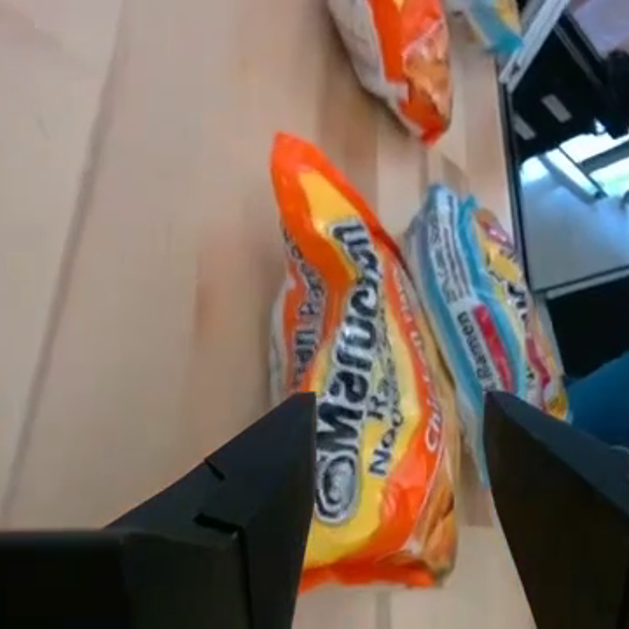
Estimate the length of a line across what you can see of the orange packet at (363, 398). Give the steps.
Physical span ≈ 14.3 cm
Opposite edges: (329, 159), (391, 585)
Span in the image = √((391 - 329)² + (585 - 159)²) = 430 px
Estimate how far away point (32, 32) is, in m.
0.168
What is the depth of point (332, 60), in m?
0.283
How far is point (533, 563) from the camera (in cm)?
8.4
